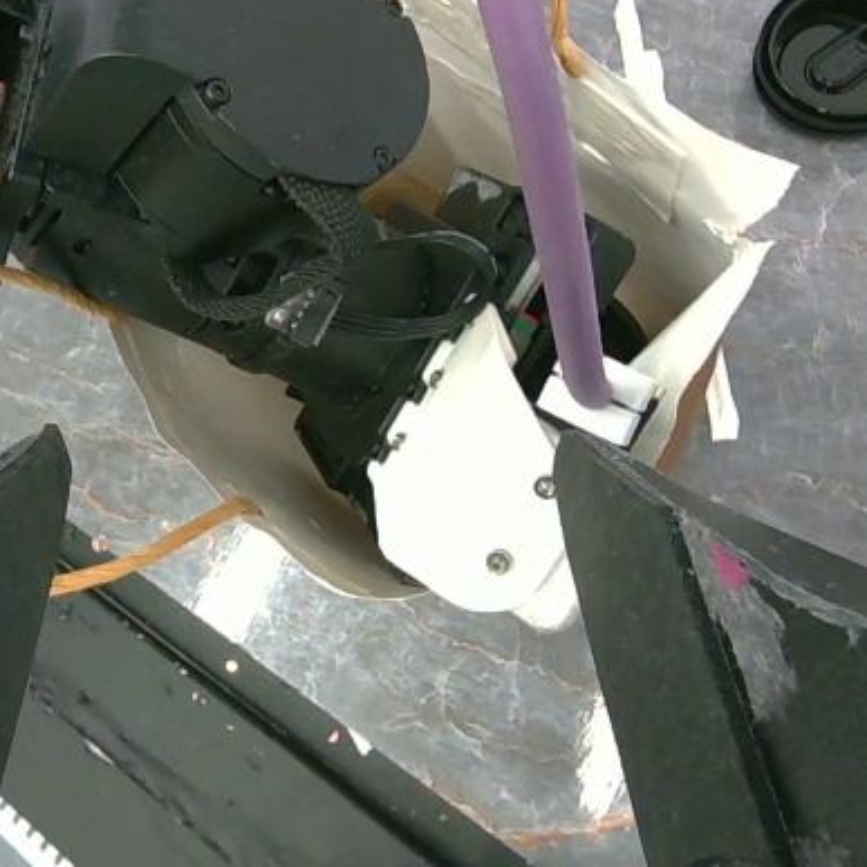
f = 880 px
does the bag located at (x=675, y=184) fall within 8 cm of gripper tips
No.
